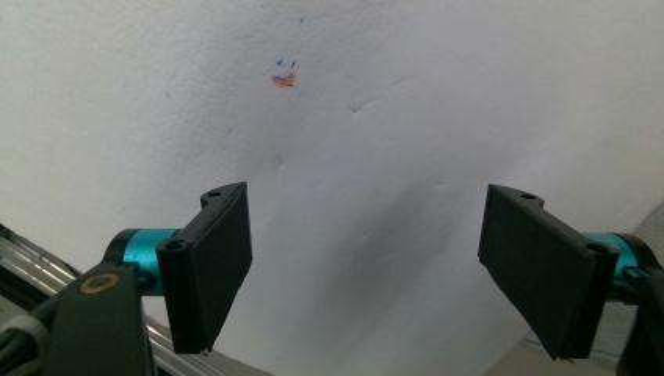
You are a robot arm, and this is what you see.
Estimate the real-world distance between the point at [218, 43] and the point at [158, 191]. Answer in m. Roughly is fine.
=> 0.06 m.
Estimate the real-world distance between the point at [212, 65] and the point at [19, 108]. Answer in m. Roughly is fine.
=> 0.09 m.
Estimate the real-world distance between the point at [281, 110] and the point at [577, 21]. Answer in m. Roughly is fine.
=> 0.10 m.
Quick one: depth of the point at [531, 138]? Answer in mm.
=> 118 mm.
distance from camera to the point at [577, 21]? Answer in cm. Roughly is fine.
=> 11 cm.
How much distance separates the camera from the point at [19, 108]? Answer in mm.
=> 138 mm.
